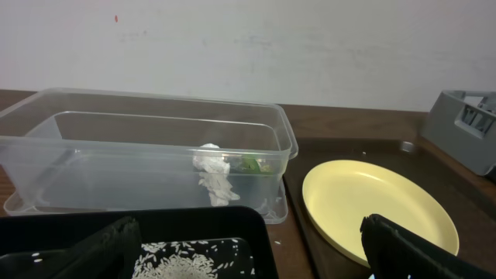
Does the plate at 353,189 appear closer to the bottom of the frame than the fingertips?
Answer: no
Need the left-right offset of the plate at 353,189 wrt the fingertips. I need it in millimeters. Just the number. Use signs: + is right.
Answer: +151
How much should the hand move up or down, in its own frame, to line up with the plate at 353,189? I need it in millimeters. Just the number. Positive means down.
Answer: +154
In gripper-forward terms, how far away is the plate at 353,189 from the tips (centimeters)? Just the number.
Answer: 22.6
